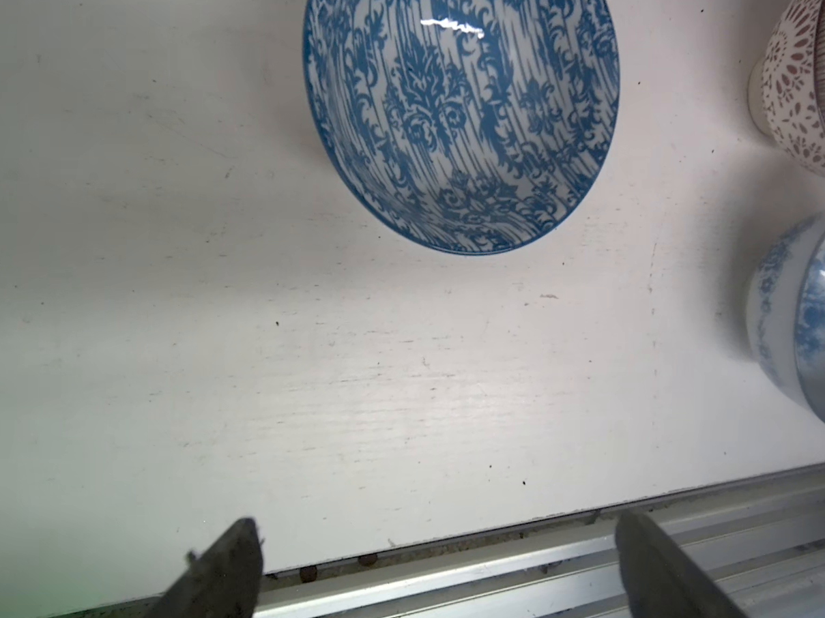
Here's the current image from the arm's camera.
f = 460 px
Does the direction the gripper faces take it within 50 mm of the blue patterned bowl seen at (460, 42)? -> nope
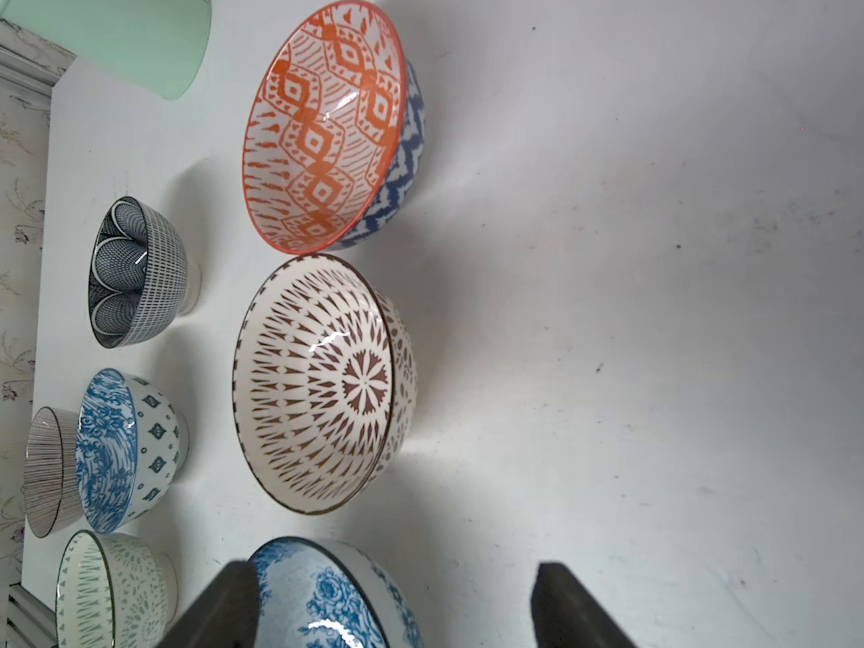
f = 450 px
Does the direction the gripper faces take it within 50 mm of the orange geometric bowl seen at (326, 118)? -> nope
